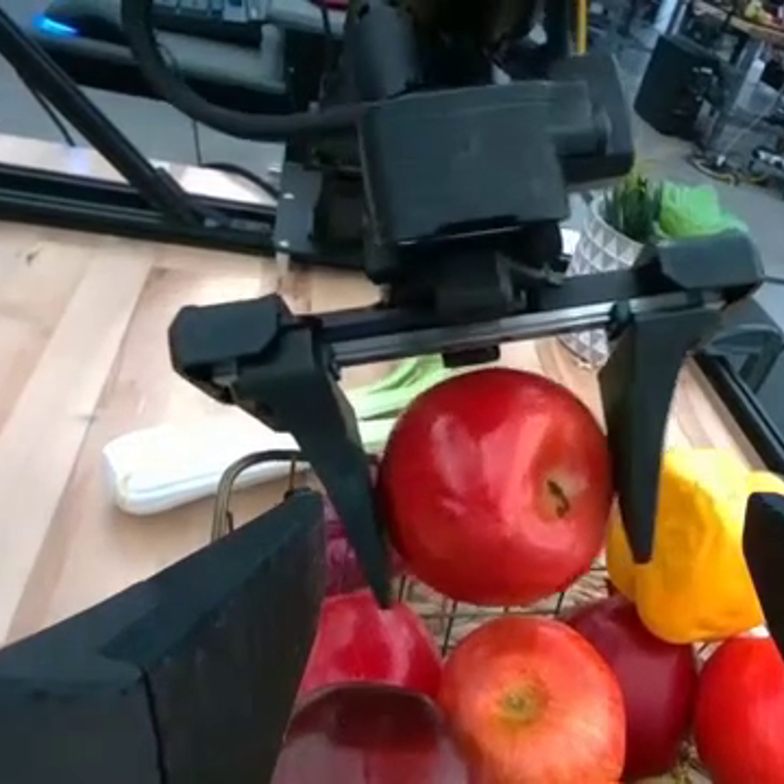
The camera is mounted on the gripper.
- Which direction, right or left from the camera's perspective, does the yellow pepper at <693, 543> travel if someone pushes it directly away from the red apple at <491, 484>?
- right
- If you counted objects on each side of the photo's vertical midline, which side's count, right or left, would leave out the yellow pepper at <693, 543>?
- left
